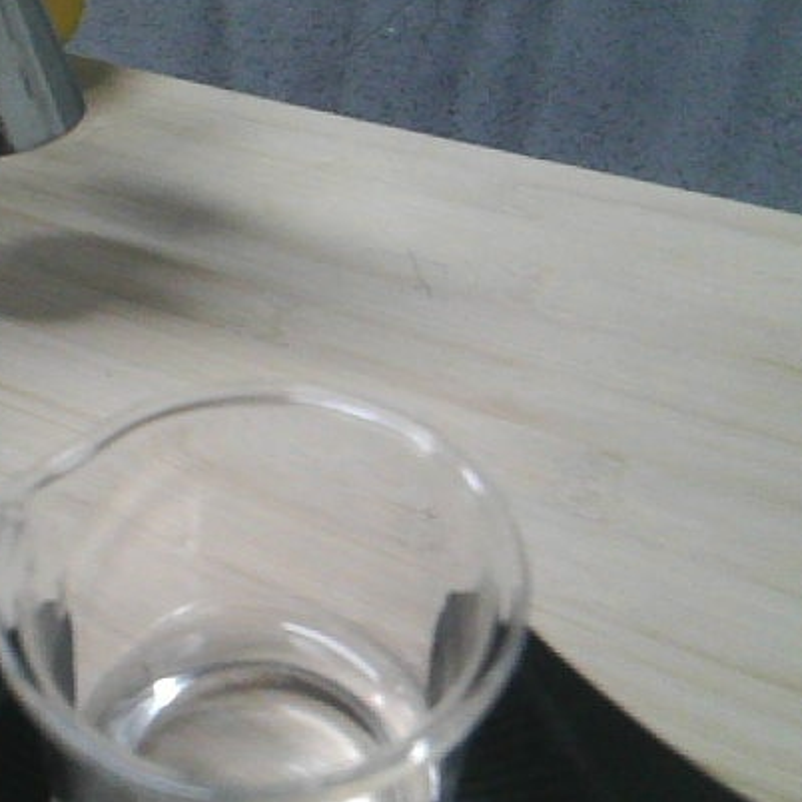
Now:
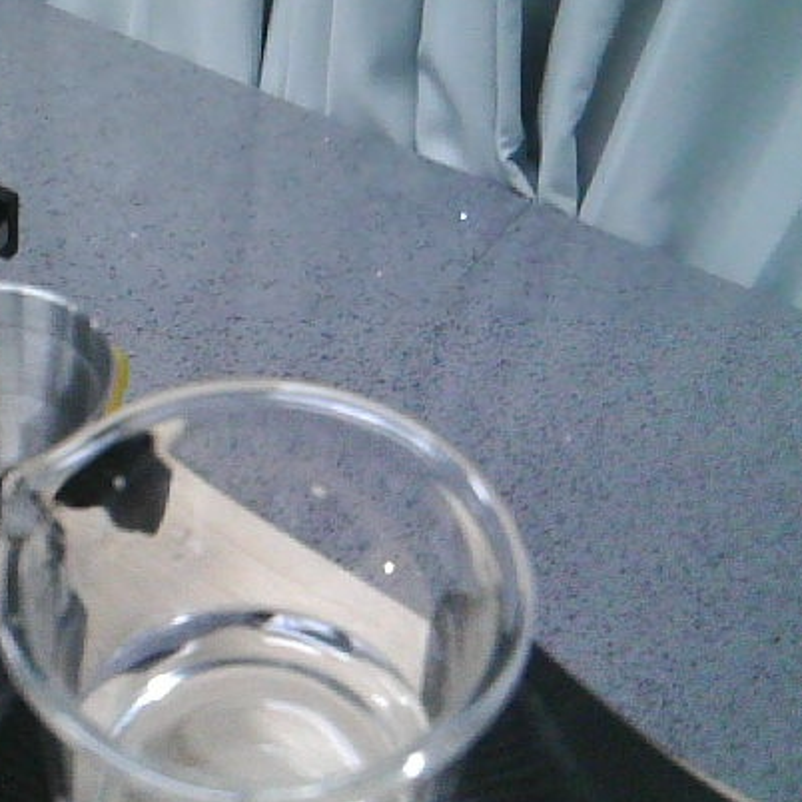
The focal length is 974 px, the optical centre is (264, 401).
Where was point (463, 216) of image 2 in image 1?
out of view
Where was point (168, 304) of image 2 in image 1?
[138, 5]
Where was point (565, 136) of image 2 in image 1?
out of view
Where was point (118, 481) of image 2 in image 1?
moved
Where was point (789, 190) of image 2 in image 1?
out of view
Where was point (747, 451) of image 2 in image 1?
[799, 50]
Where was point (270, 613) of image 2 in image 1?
moved
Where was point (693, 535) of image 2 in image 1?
[757, 105]
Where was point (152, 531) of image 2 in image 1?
moved
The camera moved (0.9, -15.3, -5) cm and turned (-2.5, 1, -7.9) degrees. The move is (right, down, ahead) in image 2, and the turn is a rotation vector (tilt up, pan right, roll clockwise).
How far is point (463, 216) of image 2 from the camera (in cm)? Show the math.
Match in image 1: out of view, so can't triangulate
Estimated depth ≈ 57.2 cm
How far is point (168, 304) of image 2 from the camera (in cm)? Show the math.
Match in image 1: (138, 5)
Lens distortion: small
With the camera's turn undone = (138, 5) rotated by (2.5, -1, 7.9) degrees = (178, -61)
Parallax in y = -61 − 304 = -365 px
Pixels from centre = -61 − 401 = -462 px
Depth = (focal length × move down − pixels from centre × move ahead) / parallax = (974 × (-15.3) − (-462) × (-5)) / (-365) = (-14902.2 − 2310) / (-365) = -17212.2 / (-365) = 47.2 cm
